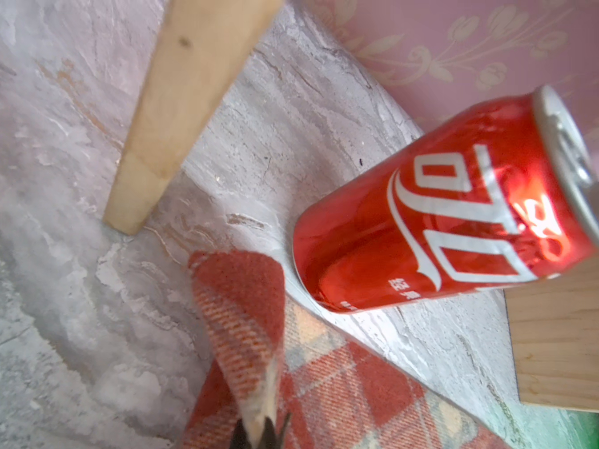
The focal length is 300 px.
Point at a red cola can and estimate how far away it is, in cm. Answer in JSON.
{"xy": [481, 210], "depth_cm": 9.5}
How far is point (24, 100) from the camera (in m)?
0.12
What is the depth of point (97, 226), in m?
0.12
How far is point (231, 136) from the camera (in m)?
0.18
